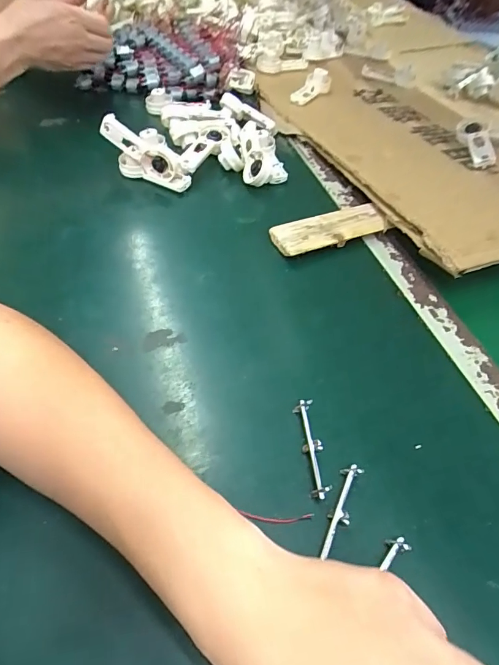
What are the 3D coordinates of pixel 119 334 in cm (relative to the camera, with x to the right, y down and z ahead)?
(-11.2, 0.1, 37.2)

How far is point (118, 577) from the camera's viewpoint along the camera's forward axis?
0.248 meters

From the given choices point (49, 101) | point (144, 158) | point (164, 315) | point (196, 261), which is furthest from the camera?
point (49, 101)

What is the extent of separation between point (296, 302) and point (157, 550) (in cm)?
26.0

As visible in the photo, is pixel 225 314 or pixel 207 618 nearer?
pixel 207 618

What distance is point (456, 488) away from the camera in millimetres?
305

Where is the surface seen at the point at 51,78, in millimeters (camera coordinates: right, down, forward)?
(-308, -396, 673)

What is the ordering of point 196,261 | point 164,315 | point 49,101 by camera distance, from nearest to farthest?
point 164,315
point 196,261
point 49,101

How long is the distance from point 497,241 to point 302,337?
22.3cm

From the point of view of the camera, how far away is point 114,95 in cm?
67.6

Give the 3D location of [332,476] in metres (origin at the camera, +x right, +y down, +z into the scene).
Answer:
(0.058, 0.100, 0.300)

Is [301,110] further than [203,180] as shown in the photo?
Yes

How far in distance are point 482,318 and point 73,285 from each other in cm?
41.7

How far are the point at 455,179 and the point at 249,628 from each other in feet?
1.683

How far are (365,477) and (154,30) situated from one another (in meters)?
0.743

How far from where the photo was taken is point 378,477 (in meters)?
0.303

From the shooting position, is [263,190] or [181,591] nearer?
[181,591]

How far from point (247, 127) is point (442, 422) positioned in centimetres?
41.3

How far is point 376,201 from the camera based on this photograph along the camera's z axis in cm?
48.3

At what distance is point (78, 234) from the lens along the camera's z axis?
1.513ft

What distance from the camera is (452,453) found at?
12.66 inches

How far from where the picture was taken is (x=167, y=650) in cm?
23.3

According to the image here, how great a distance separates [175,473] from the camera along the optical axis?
23.0cm
